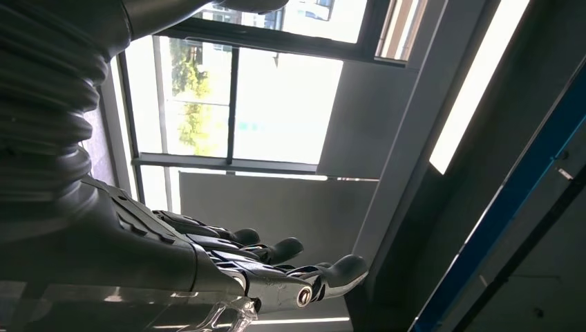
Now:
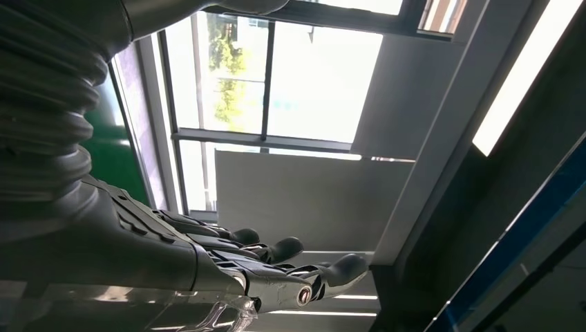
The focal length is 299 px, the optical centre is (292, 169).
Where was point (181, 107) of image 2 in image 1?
[142, 131]
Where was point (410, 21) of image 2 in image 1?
[367, 48]
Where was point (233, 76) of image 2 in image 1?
[199, 99]
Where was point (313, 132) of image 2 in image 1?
[279, 154]
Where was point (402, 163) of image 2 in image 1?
[367, 182]
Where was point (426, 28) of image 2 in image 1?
[382, 55]
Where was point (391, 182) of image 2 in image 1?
[357, 202]
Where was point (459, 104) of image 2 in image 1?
[416, 126]
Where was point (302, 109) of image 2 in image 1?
[268, 132]
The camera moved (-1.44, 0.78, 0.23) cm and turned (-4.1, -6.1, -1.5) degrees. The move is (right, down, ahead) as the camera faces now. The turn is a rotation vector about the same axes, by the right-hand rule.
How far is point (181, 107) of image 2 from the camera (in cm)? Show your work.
Match in image 1: (142, 131)
Lens distortion: small
Without the rotation = (142, 131) rotated by (4.1, 6.1, 1.5) degrees = (180, 108)
Parallax in x = 180 - 181 = -1 px, too small to triangulate
Depth ≈ 289.9 cm
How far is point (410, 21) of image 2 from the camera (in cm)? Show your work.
Match in image 1: (367, 48)
Lens distortion: small
Without the rotation = (367, 48) rotated by (4.1, 6.1, 1.5) degrees = (409, 20)
Parallax in x = 409 - 410 = -1 px, too small to triangulate
Depth ≈ 248.3 cm
